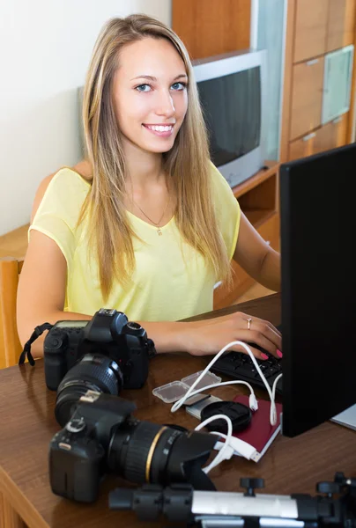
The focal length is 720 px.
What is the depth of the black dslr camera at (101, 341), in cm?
112.9
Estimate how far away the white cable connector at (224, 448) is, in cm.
98.5
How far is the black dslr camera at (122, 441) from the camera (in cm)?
89.0
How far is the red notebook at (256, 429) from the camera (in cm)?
104.2
